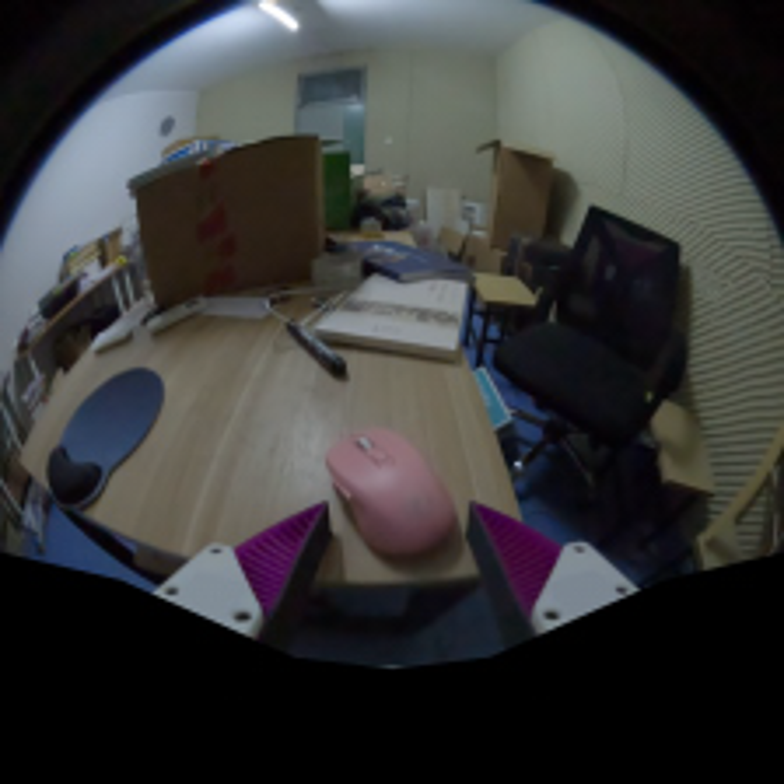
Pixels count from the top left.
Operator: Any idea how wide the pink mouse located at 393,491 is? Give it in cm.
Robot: 5.9 centimeters
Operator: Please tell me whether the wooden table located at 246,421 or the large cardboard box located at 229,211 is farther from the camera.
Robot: the large cardboard box
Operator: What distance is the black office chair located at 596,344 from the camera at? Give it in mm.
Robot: 939 millimeters
